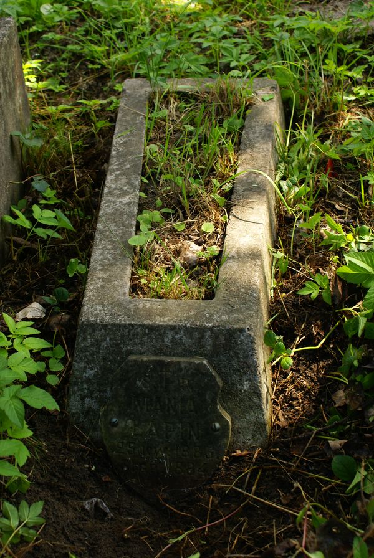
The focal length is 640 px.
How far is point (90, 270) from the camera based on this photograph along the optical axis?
251cm

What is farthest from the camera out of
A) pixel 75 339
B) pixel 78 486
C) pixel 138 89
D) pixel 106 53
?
pixel 106 53

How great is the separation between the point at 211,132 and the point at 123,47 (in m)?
1.29

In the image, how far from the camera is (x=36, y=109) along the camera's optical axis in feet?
12.3

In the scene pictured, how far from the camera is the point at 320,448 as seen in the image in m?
2.26

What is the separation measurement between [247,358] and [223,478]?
43cm

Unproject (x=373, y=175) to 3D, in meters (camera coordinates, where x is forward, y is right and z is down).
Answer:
(2.94, 0.86, -0.47)

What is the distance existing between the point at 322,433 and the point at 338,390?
0.19 m

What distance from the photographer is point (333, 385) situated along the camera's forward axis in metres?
2.44

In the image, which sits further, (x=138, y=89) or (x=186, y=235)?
(x=138, y=89)

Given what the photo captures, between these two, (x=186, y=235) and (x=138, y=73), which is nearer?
(x=186, y=235)

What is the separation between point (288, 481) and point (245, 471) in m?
0.15

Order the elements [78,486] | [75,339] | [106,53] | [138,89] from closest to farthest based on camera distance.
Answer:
[78,486] < [75,339] < [138,89] < [106,53]

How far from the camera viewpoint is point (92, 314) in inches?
90.8

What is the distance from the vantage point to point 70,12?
13.8 ft

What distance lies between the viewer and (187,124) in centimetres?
318

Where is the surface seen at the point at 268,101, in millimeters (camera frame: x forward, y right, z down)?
(3242, 416, -903)

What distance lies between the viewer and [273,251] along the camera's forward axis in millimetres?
2746

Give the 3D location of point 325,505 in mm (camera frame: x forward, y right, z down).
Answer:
(2092, 452, 742)

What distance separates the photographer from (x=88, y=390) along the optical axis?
2.32 metres

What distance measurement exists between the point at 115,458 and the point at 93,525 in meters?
0.25

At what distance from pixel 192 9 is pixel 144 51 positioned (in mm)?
780

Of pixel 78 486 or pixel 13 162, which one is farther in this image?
pixel 13 162
